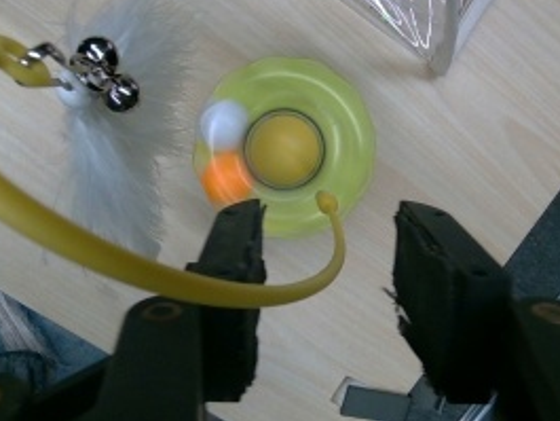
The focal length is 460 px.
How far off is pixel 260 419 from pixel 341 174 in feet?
0.573

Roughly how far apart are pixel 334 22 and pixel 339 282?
0.153 meters

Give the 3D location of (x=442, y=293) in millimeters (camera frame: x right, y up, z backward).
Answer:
(28, -14, -79)

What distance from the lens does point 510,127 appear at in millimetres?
279

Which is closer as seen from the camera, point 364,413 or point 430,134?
point 430,134

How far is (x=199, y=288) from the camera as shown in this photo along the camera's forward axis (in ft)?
0.227

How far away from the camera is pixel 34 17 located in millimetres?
242

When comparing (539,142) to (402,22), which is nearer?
(402,22)

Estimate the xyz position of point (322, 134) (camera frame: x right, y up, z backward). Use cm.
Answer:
(1.9, 3.5, -20.9)

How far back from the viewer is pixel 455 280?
7.5 cm

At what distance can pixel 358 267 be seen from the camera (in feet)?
0.927

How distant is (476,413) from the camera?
107.7 cm

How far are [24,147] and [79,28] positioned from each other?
0.071m

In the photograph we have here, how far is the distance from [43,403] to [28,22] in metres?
0.238

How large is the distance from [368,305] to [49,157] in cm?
20.6

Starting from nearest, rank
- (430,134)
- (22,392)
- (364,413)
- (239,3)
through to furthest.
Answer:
(22,392) → (239,3) → (430,134) → (364,413)

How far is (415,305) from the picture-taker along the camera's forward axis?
93mm

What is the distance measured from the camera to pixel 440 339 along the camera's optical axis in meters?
0.079

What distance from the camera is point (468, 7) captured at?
26.0 cm

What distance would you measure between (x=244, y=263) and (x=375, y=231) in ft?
0.681

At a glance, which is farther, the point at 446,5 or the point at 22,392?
the point at 446,5

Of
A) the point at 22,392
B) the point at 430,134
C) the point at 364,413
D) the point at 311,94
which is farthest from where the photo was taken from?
the point at 364,413

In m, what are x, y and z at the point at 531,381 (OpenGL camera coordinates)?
(0.034, -0.023, -0.061)
